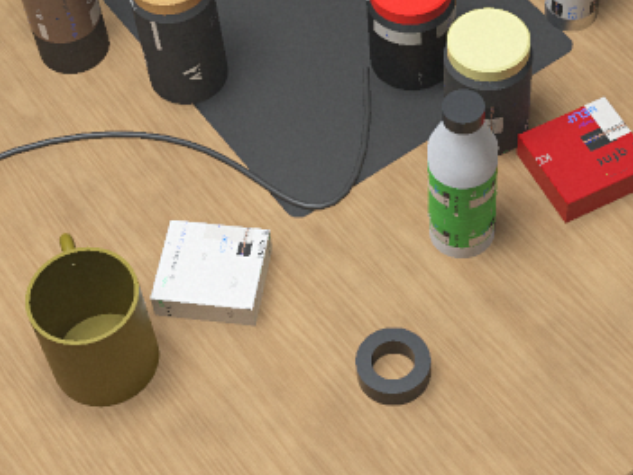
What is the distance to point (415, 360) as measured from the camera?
1.137 metres

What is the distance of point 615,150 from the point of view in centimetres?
121.7

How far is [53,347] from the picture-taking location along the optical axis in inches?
43.04

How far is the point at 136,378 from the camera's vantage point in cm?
114.4

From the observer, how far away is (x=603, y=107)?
1.241 meters

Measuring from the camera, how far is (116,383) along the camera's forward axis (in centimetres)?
113.3

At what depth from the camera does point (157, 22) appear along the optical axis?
1216 millimetres
